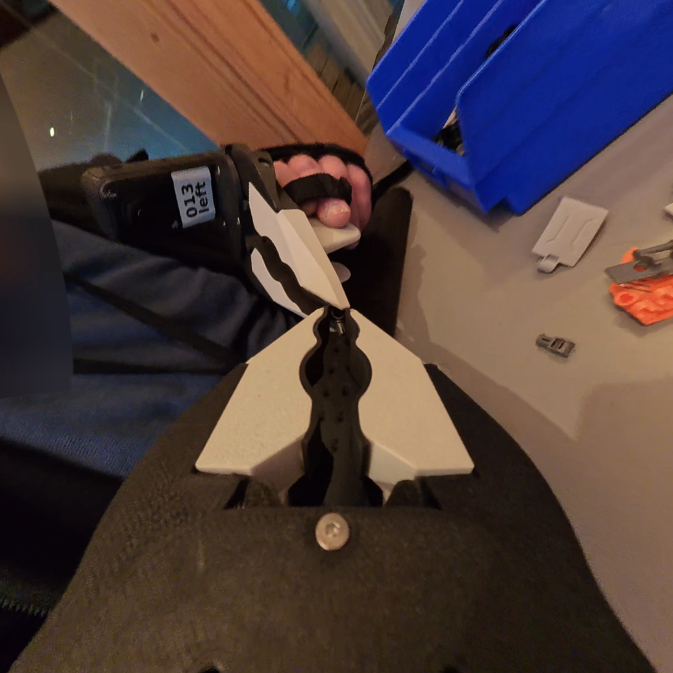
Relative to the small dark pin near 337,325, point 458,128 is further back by 4.5 in.
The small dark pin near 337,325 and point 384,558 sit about 4.4 in from each other.
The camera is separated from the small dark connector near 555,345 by 5.9 in.
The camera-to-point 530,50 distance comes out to 5.3 in.
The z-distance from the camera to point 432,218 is 11.0 in.
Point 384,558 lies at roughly 1.8 in from the camera.
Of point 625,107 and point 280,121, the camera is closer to point 625,107.
